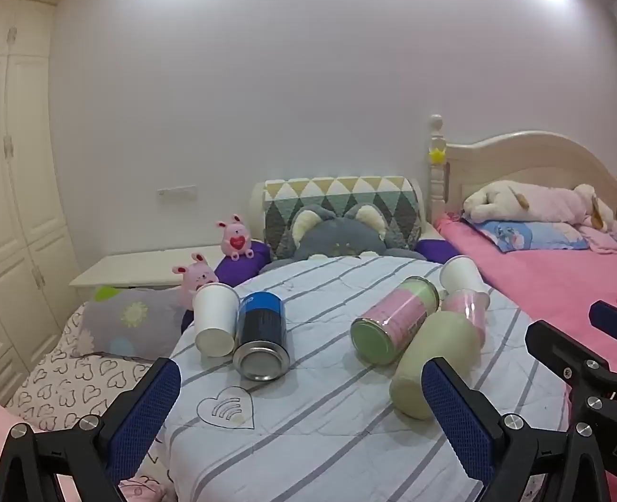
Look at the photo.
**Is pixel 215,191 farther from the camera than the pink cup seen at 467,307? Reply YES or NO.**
YES

